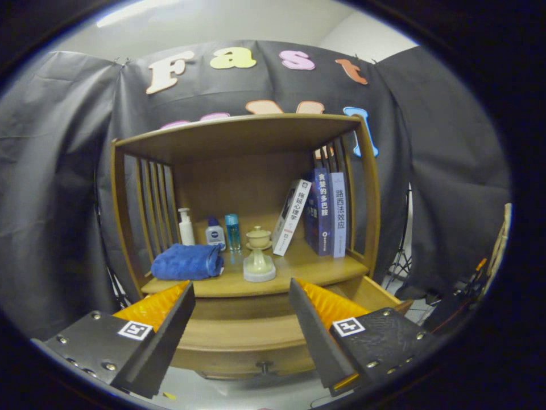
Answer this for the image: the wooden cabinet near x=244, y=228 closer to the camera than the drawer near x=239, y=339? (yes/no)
no

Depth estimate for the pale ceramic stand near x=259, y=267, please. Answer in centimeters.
39.4

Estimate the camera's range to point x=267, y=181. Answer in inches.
27.5

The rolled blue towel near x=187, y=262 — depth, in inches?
15.1

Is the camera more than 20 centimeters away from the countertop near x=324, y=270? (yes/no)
yes

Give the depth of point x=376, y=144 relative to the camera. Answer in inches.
32.9

